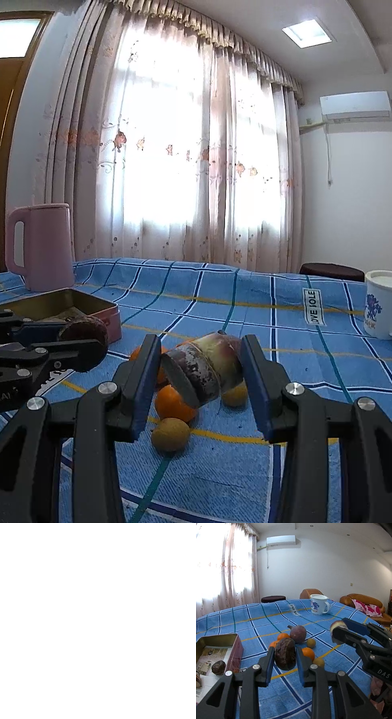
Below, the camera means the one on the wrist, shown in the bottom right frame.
Q1. Camera distance of the white mug at pixel (318, 604) in cm?
A1. 46.5 centimetres

Q2. i need the depth for the surface at (221, 600)
I need it in cm.
A2. 106.8 centimetres

Q3. Measure how much further back the purple passion fruit at pixel (298, 633) is relative to the open pink tin at pixel (235, 651). I need it in cm.
A3. 7.7 centimetres

